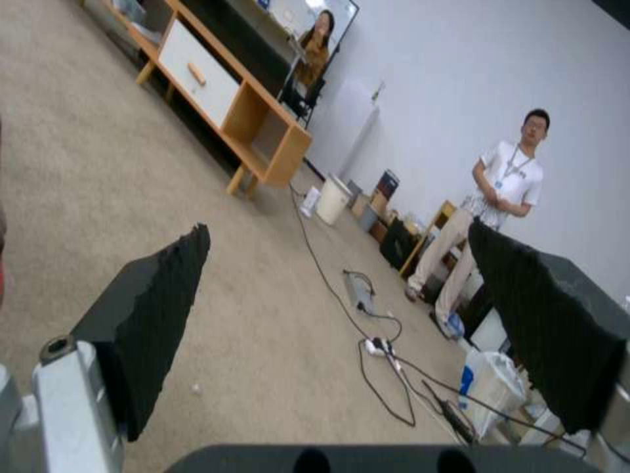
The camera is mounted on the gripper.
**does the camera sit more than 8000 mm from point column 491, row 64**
no

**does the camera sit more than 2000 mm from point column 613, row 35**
yes

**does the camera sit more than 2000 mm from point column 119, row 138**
no

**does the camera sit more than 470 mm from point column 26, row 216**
yes

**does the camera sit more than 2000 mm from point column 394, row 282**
yes

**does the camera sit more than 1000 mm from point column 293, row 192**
yes

